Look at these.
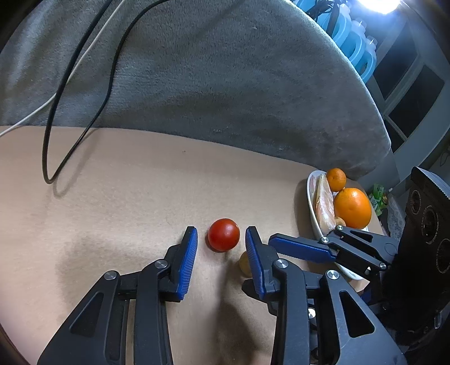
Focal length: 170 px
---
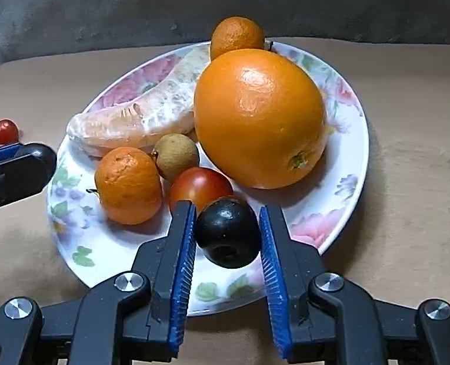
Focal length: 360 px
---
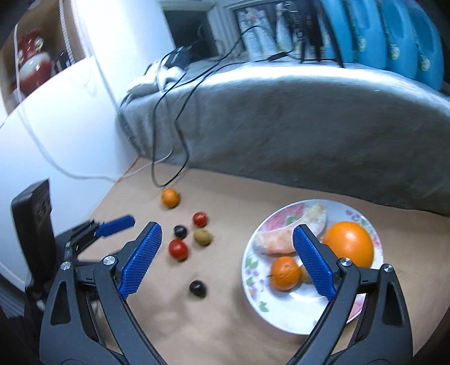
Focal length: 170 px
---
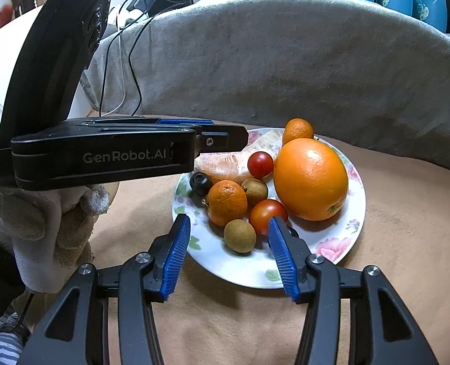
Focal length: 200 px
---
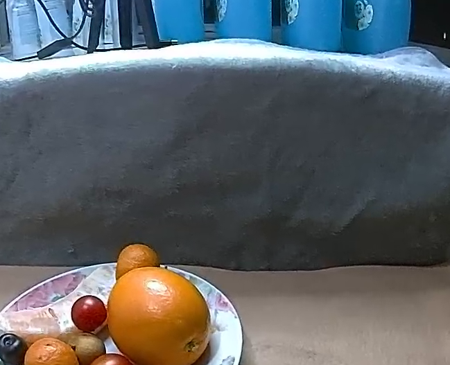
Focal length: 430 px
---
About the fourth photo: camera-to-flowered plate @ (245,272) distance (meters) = 0.132
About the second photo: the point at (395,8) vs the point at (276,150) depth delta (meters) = 0.065
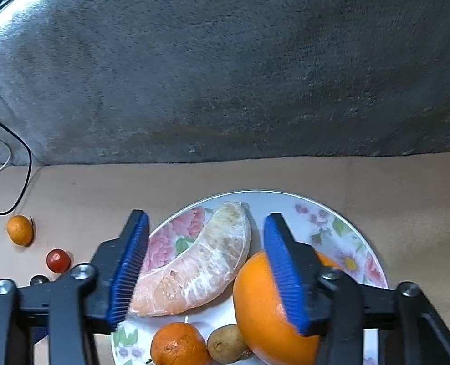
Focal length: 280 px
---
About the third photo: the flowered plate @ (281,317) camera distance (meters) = 0.130
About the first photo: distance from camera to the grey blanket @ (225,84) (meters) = 0.143
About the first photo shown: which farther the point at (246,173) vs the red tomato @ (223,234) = point at (246,173)
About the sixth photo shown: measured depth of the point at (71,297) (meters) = 0.065
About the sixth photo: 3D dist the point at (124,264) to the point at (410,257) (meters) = 0.173
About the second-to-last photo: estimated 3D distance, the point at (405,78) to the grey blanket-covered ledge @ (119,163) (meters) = 0.246
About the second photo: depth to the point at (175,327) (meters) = 0.074
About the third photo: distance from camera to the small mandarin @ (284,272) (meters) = 0.156
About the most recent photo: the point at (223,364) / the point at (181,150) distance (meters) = 0.172
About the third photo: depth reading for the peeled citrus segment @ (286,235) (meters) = 0.196
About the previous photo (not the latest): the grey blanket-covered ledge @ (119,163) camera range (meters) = 0.343
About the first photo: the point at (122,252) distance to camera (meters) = 0.096
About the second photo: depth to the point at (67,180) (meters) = 0.199
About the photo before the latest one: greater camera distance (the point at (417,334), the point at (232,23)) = point at (232,23)
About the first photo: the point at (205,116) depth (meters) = 0.172
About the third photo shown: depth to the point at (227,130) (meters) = 0.274
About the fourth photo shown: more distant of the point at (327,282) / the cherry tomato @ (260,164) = cherry tomato @ (260,164)
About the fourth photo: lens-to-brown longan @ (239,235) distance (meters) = 0.149
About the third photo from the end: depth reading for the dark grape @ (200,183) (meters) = 0.181
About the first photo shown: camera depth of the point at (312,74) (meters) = 0.139
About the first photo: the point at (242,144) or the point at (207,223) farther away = point at (242,144)
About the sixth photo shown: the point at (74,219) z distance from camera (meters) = 0.267
